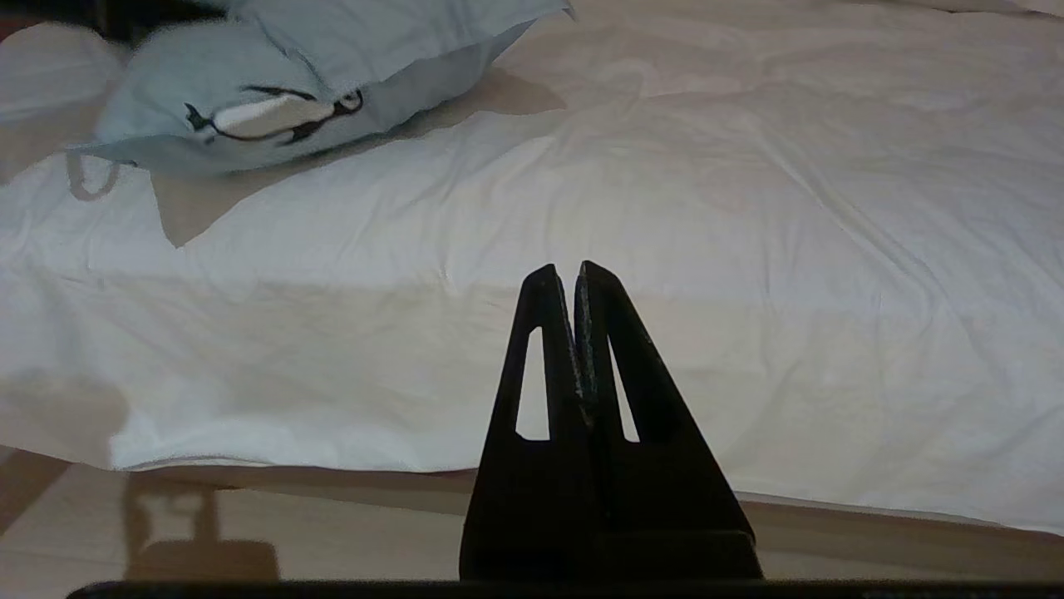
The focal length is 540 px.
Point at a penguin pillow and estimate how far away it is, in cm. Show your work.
Position in the image: (260, 88)
Edges: (103, 114), (528, 26)
Span in pixels = sqrt((528 - 103)^2 + (114 - 26)^2) = 434 px
Actual span ≈ 30.3 cm
Distance from the camera = focal length * actual span / span in pixels = 540 * 30.3 / 434 = 37.7 cm
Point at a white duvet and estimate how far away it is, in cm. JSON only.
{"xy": [788, 155], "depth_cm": 45.4}
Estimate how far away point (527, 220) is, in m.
0.41
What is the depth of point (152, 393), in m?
0.53
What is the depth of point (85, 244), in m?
0.42
